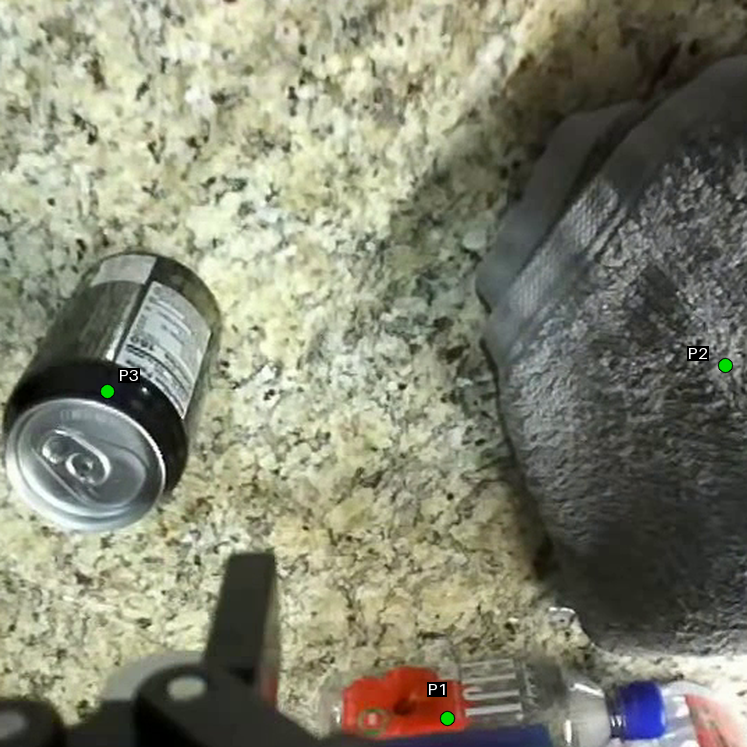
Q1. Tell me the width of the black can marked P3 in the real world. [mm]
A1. About 59 millimetres.

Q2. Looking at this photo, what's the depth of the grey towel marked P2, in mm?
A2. About 372 millimetres.

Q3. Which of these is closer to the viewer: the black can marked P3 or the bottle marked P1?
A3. The black can.

